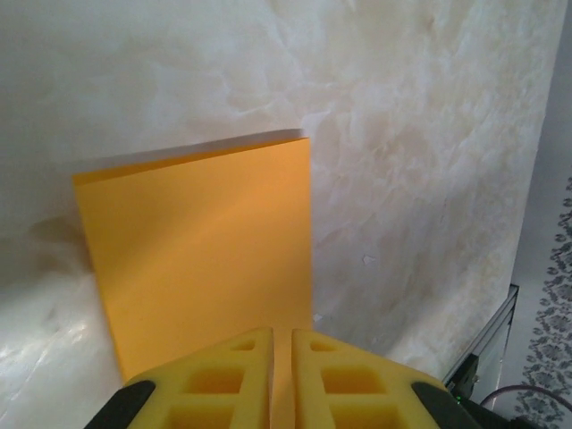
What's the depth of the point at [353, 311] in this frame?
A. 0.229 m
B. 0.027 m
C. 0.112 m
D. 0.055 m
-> A
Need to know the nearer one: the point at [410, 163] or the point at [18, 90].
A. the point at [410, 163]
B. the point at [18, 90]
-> B
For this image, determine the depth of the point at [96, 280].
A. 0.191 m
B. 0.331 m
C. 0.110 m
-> C
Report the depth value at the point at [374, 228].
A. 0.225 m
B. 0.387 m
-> A
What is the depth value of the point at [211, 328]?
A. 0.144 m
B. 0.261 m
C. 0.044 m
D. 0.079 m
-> A
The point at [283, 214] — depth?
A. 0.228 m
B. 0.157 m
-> B
